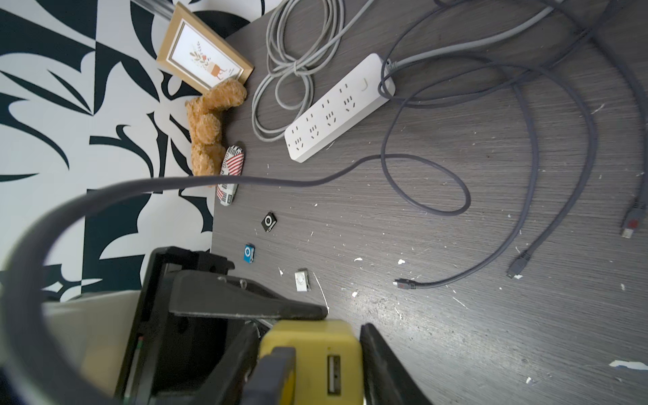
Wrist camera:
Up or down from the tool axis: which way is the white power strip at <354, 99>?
up
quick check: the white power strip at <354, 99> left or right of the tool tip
right
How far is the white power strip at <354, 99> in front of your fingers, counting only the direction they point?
36.5 centimeters
